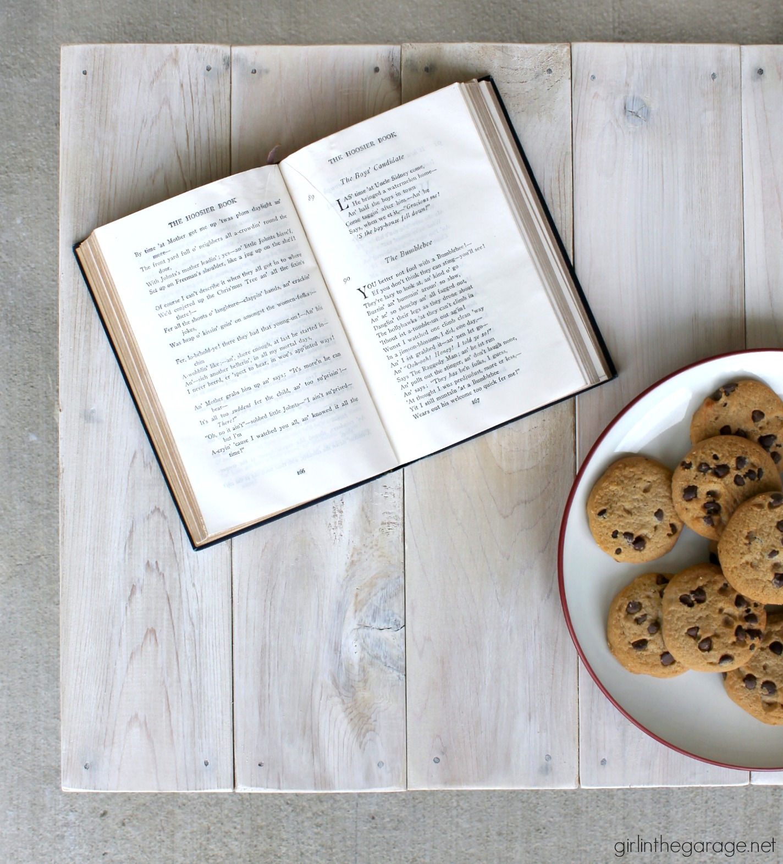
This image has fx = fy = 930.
Work out how far the whitewashed wood plank at 655,282 is from the camera's viewpoint.
22.2 inches
Give the depth of the chocolate chip cookie at 710,620 relative to the camera.
20.5 inches
From the camera, how far is the point at 385,423?
21.7 inches
